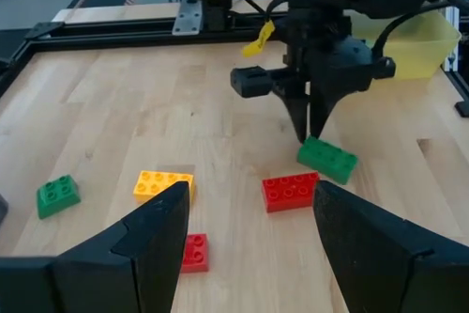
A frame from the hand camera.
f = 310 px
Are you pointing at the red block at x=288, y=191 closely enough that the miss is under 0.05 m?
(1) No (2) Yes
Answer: (1)
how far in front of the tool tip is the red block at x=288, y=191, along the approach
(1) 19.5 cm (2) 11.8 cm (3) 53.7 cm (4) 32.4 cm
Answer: (1)
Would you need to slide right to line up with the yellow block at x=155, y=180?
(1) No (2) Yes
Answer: (1)
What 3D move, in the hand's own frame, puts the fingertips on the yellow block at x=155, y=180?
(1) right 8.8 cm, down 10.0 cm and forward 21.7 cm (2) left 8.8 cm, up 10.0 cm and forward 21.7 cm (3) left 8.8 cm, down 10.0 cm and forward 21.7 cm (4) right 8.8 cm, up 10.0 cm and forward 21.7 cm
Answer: (3)
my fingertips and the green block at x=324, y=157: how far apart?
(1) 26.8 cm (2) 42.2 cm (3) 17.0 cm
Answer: (1)
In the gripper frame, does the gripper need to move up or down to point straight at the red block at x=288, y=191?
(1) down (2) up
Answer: (1)
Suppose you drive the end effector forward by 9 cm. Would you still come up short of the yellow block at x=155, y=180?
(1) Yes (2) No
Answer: (1)
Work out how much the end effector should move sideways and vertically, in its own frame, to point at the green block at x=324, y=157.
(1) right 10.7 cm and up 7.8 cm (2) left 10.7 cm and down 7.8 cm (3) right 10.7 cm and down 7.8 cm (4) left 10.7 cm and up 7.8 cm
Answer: (3)
